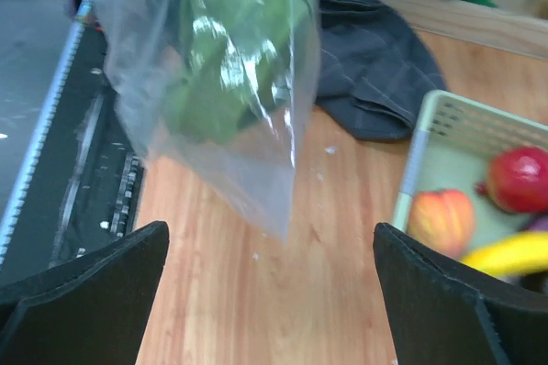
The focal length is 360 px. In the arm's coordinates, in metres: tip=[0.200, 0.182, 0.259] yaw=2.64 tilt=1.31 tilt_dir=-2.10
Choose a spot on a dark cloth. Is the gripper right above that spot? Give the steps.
Dark cloth: pixel (377, 71)
Where the gripper would land: (253, 306)
Gap right in the picture ~ 0.152 m
Gap up in the picture ~ 0.293 m
Picture right, in the arm's axes = (cos(yaw), sin(yaw)) = (cos(2.64), sin(2.64)) = (-0.877, 0.481)
Picture up, in the arm's axes = (-sin(yaw), cos(yaw)) = (-0.481, -0.877)
Move = gap right * picture right + gap up * picture up = 0.152 * (-0.877, 0.481) + 0.293 * (-0.481, -0.877) = (-0.274, -0.184) m
Goal = tip + move = (0.200, 0.182) + (-0.274, -0.184) = (-0.074, -0.002) m
Distance to move = sqrt((-0.274)**2 + (-0.184)**2) = 0.330 m
Lined up (within 0.02 m)? 0.330 >= 0.02, so no
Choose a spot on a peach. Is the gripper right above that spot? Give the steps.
Peach: pixel (441, 222)
Where the gripper would land: (253, 306)
Gap right in the picture ~ 0.182 m
Gap up in the picture ~ 0.072 m
Picture right, in the arm's axes = (cos(yaw), sin(yaw)) = (cos(2.64), sin(2.64)) = (-0.877, 0.481)
Picture up, in the arm's axes = (-sin(yaw), cos(yaw)) = (-0.481, -0.877)
Move = gap right * picture right + gap up * picture up = 0.182 * (-0.877, 0.481) + 0.072 * (-0.481, -0.877) = (-0.194, 0.024) m
Goal = tip + move = (0.200, 0.182) + (-0.194, 0.024) = (0.006, 0.206) m
Distance to move = sqrt((-0.194)**2 + 0.024**2) = 0.195 m
Lined up (within 0.02 m)? 0.195 >= 0.02, so no
